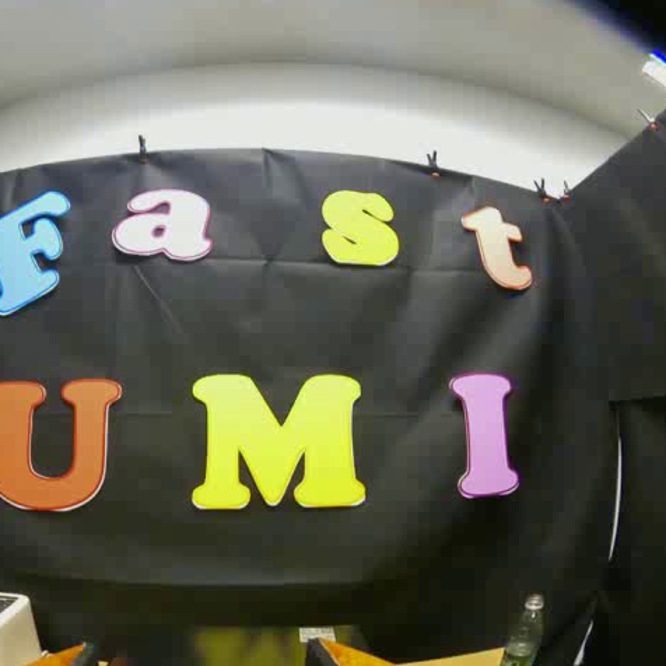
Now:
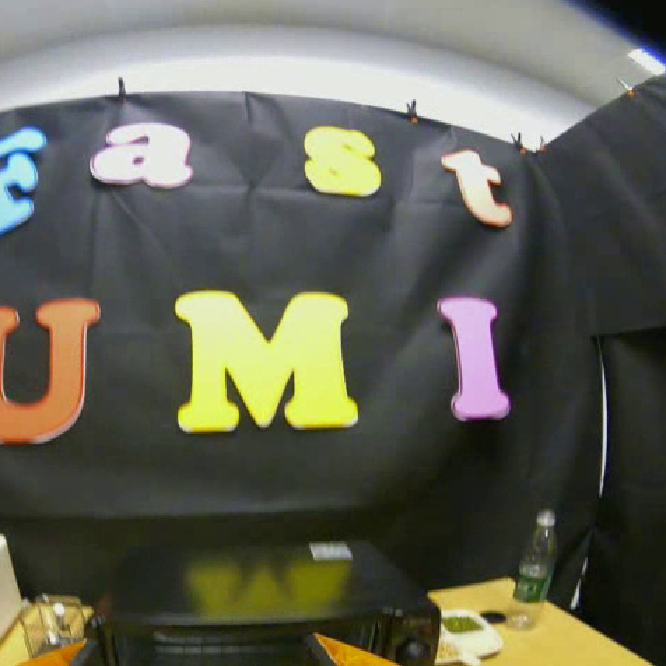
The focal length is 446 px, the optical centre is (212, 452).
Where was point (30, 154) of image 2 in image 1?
[54, 220]
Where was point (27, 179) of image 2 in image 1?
[52, 247]
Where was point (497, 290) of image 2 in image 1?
[512, 361]
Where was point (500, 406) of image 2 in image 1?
[508, 483]
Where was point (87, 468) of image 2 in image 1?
[107, 537]
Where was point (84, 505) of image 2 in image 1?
[104, 572]
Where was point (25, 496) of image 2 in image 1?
[50, 560]
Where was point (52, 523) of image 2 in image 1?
[74, 588]
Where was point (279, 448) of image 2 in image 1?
[288, 525]
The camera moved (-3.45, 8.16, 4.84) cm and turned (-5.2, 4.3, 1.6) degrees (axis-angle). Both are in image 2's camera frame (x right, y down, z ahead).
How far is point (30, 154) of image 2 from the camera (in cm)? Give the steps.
Same point in image 1: (54, 220)
Lens distortion: too large to triangulate
Depth ≈ 69.9 cm
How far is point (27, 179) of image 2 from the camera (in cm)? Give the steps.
Same point in image 1: (52, 247)
Lens distortion: too large to triangulate
Depth ≈ 70.5 cm
